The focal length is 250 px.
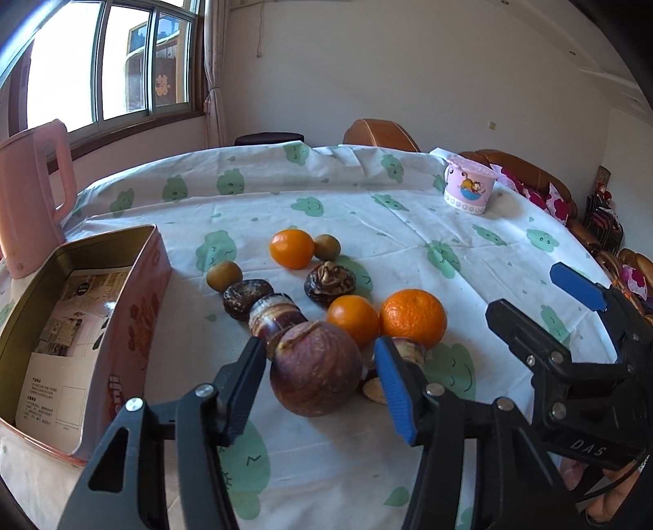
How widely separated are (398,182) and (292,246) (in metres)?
0.302

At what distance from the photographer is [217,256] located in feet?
0.746

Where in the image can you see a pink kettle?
[31,196]

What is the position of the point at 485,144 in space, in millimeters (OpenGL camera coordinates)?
(1861, 1507, -2038)

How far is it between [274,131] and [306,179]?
2213mm

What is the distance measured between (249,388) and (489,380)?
0.528 ft

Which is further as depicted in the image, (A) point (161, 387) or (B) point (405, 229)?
(B) point (405, 229)

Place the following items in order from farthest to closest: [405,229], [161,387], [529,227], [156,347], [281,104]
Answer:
[281,104], [529,227], [405,229], [156,347], [161,387]

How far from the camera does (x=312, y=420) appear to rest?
121 millimetres

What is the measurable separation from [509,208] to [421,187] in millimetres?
186

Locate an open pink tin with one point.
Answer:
[82, 326]

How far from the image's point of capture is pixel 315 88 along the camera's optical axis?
6.074 feet

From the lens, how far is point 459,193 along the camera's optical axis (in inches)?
14.61

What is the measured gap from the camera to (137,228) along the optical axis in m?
0.182

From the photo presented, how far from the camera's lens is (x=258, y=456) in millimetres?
101

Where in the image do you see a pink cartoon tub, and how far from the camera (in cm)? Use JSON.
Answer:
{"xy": [469, 190], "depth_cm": 35.4}

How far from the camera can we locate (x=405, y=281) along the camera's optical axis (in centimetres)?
21.9

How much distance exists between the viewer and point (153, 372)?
13.1 cm

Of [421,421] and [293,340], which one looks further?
[293,340]

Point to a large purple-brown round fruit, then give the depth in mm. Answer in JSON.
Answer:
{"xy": [316, 369], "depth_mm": 99}

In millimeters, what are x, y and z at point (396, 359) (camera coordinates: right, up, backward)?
(31, -32, -94)
